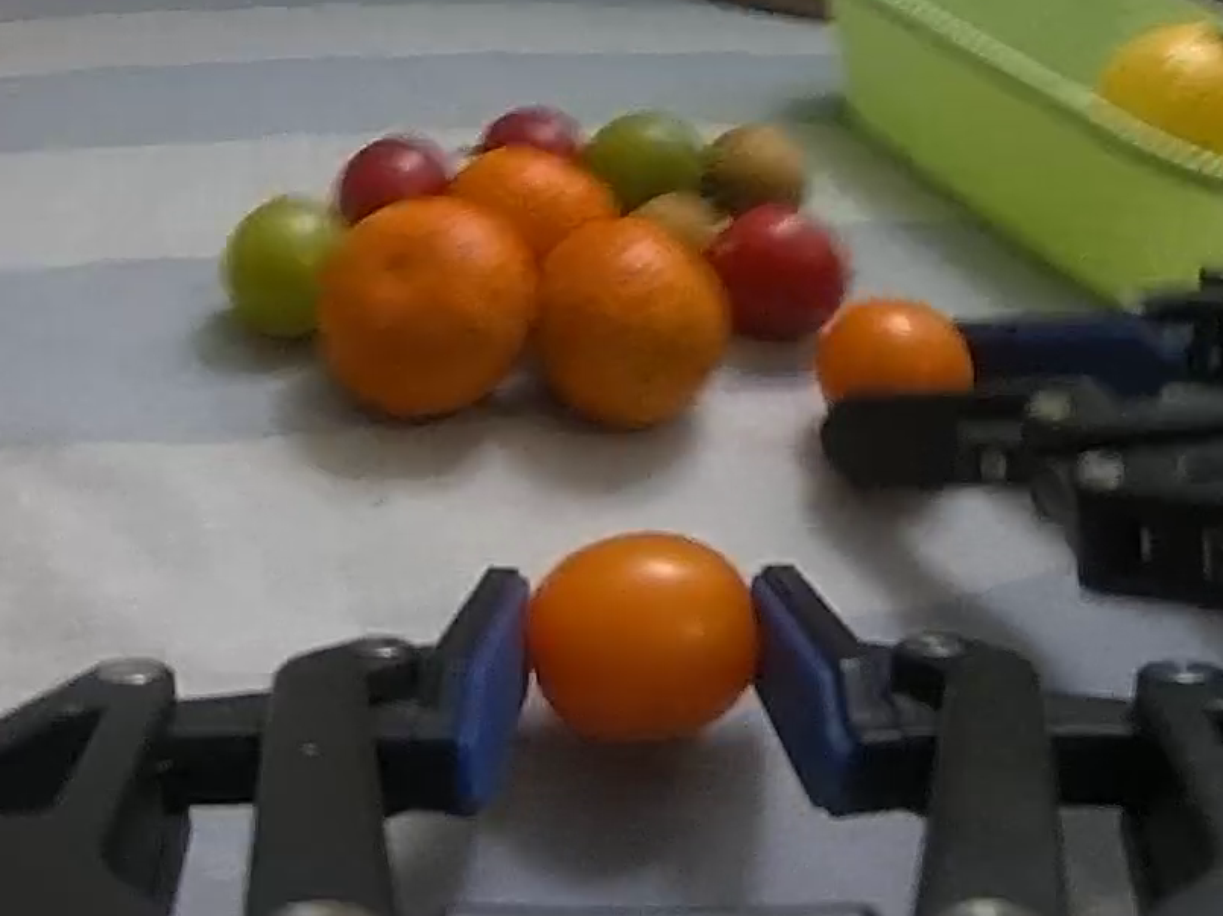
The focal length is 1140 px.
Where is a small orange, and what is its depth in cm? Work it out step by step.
Pixel: (640, 628)
Edge pixels: (641, 533), (641, 740)
Size in the image = 740 - 533 = 207 px
Physical size: about 2.7 cm
Depth = focal length * physical size / size in the image = 1140 * 2.7 / 207 = 14.9 cm
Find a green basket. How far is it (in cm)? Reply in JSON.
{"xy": [970, 44], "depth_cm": 28.3}
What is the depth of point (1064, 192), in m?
0.279
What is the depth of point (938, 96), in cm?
30.8
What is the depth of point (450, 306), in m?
0.199
